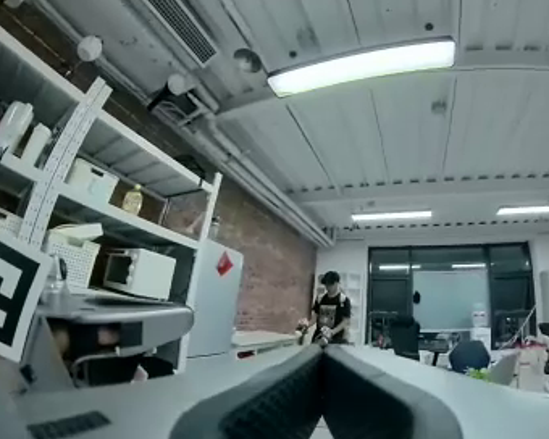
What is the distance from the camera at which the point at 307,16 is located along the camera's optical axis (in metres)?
1.410

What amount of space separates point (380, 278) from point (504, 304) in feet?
8.485

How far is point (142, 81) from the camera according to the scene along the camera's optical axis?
180.2 centimetres

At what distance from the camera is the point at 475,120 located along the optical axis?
1759 mm

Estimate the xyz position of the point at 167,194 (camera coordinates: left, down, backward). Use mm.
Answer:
(912, -212, -2062)

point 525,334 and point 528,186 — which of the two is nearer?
point 528,186

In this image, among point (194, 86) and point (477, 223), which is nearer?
point (194, 86)

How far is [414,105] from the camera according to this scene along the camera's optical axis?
187.6 centimetres

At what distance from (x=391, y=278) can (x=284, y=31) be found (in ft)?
15.030

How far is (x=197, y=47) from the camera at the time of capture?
152.1 centimetres

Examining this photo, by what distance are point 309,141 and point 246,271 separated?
1810 millimetres

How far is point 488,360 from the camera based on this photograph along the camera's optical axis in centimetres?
163.8

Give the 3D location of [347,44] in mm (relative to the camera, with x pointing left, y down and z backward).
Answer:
(-482, -1301, -1529)

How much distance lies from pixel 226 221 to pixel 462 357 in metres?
3.050

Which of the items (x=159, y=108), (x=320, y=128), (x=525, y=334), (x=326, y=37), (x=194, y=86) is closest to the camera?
(x=326, y=37)

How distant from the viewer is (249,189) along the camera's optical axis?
125.11 inches

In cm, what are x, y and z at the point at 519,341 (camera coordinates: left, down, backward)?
(-436.7, 227.3, -275.5)

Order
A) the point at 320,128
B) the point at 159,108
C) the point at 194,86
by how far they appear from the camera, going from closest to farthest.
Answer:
the point at 194,86, the point at 159,108, the point at 320,128

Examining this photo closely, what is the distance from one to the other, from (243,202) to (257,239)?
0.575 metres

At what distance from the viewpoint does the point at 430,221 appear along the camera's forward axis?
409.4 cm

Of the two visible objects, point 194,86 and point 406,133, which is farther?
point 406,133

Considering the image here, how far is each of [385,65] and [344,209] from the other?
3.114 metres

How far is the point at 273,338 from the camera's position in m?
2.714
